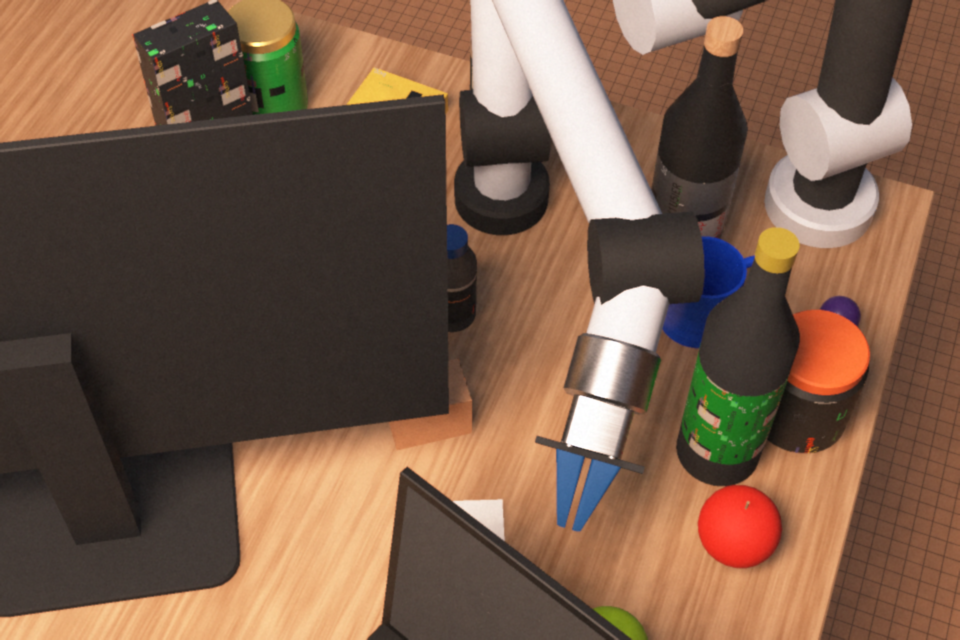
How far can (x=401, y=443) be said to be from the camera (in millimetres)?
1269

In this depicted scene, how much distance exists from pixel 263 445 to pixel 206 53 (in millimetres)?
375

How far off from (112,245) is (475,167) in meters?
0.525

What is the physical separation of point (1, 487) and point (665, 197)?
0.651m

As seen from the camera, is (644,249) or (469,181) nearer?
(644,249)

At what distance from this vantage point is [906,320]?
218.9 centimetres

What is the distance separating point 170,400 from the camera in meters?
1.100

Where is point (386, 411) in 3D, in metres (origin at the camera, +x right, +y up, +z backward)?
(-0.077, -0.076, -1.165)

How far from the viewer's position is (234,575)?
1202 mm

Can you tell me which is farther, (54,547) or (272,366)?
(54,547)

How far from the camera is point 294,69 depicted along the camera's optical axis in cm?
144.8

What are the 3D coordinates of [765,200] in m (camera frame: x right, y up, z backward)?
(0.293, 0.123, -1.445)

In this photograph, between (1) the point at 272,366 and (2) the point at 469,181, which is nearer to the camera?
(1) the point at 272,366

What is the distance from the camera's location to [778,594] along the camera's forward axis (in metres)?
1.200

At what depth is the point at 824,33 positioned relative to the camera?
2560 millimetres

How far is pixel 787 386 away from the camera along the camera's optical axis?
121.0 cm

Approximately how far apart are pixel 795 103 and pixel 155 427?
661mm
